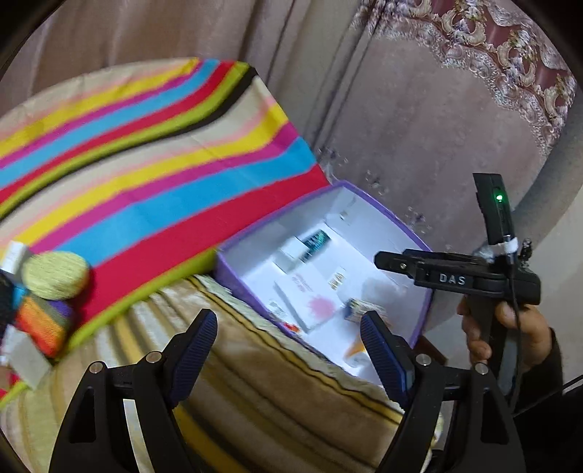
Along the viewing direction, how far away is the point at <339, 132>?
90.5cm.

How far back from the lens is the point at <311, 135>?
99.4cm.

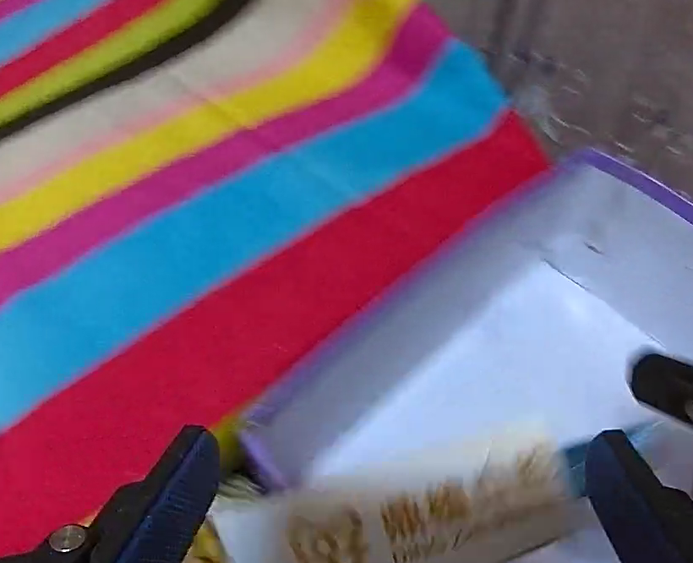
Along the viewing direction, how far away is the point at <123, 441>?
18.7cm.

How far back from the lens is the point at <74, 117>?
34.3cm.

